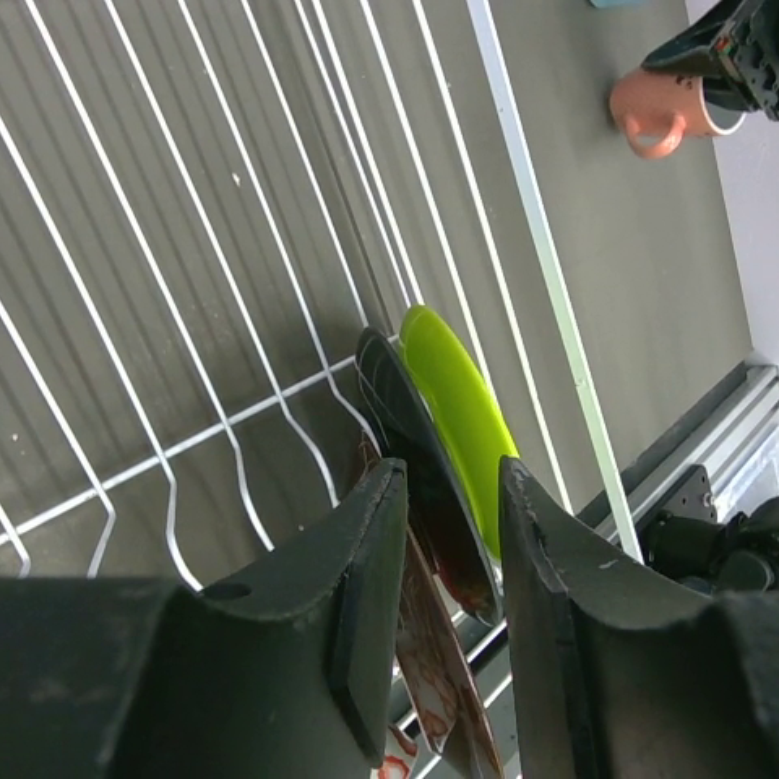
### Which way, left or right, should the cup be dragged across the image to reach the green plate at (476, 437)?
Left.

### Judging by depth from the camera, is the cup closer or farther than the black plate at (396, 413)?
Farther.

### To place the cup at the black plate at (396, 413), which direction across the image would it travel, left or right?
Left.

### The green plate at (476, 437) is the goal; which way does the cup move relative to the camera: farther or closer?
Closer.

